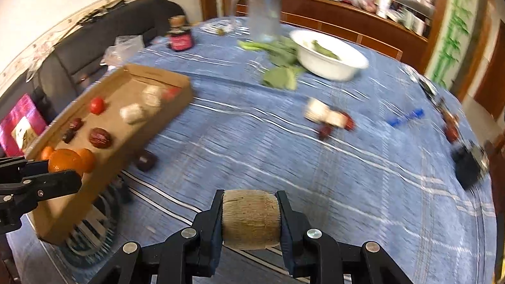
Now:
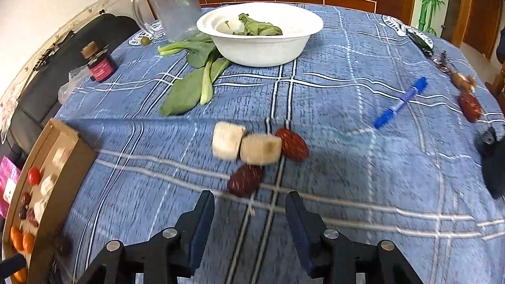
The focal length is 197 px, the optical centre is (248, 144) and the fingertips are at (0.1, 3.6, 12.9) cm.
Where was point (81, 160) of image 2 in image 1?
[184, 99]
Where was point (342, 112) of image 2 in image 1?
[371, 113]
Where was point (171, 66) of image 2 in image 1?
[256, 58]
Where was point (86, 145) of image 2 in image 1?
[190, 90]
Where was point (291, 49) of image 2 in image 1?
[344, 73]
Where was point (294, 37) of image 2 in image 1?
[348, 66]
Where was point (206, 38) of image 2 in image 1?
[283, 48]
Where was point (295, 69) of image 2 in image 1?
[344, 85]
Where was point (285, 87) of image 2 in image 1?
[340, 93]
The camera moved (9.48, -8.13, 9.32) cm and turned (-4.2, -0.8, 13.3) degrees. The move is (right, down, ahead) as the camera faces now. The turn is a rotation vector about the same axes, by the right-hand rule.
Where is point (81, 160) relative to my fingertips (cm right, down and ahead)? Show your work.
Match in image 1: (184, 99)
Lens distortion: too large to triangulate
Depth by eye ≈ 17.3 cm
Right of the camera ≈ -20.2 cm
Down from the camera ≈ 2.0 cm
Offset = (right, down, depth) - fingertips = (-20.2, 2.0, 17.3) - (0.1, 3.6, 12.9) = (-20.3, -1.6, 4.4) cm
If I closed now, would that point be between the fingertips? no
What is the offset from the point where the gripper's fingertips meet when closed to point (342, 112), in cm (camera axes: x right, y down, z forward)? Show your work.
Match in image 1: (371, 113)
Lens distortion: too large to triangulate
Depth by eye ≈ 16.3 cm
Right of the camera ≈ 8.6 cm
Down from the camera ≈ -2.9 cm
Offset = (right, down, depth) - fingertips = (8.6, -2.9, 16.3) - (0.1, 3.6, 12.9) = (8.5, -6.5, 3.4) cm
If I closed now, would that point be between the fingertips? no
